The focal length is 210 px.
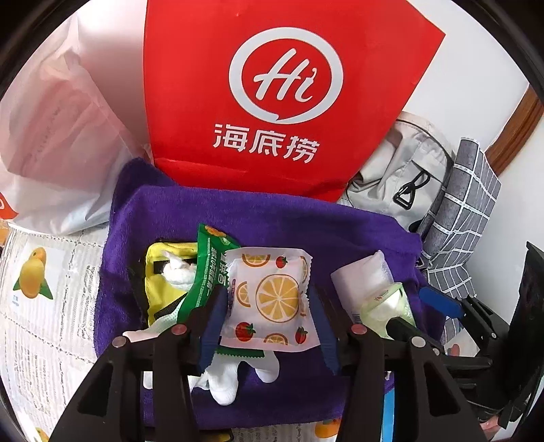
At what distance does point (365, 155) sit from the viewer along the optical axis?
19.1 centimetres

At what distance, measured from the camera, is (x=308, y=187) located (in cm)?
22.8

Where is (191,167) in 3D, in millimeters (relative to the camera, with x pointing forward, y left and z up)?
(196, 79, 71)

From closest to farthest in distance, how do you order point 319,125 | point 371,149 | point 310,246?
point 319,125 → point 371,149 → point 310,246

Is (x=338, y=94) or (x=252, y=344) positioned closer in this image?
(x=252, y=344)

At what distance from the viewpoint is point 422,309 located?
204mm

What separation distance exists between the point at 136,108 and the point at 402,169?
0.35 m

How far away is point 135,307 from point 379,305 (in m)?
0.21

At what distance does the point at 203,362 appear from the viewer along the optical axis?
2.65 inches

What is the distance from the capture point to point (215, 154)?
18.4 centimetres

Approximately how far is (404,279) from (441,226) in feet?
0.29

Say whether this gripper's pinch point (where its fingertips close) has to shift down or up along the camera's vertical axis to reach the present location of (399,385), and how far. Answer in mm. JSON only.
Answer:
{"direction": "down", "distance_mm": 24}

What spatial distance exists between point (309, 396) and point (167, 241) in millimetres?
188

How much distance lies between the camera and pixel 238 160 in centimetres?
19.2

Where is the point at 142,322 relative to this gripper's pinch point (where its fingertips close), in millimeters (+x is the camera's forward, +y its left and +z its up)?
(6, 102, -35)

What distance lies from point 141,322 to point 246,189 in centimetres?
16.9

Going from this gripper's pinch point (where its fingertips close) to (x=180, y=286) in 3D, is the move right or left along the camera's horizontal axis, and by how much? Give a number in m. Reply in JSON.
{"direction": "left", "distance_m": 0.069}

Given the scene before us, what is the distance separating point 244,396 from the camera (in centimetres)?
13.8

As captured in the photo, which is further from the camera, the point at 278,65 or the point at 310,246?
the point at 310,246

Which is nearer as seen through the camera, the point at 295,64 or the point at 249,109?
the point at 295,64

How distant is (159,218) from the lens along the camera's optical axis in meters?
0.18

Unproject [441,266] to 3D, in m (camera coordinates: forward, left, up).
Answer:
(0.282, -0.315, -0.054)

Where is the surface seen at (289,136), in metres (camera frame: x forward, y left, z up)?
(0.170, -0.018, 0.088)

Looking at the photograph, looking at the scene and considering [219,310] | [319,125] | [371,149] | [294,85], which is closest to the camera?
[219,310]

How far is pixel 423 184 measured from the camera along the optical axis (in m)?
0.23

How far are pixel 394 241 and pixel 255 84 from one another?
24.0cm

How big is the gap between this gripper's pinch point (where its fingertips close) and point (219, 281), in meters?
0.04
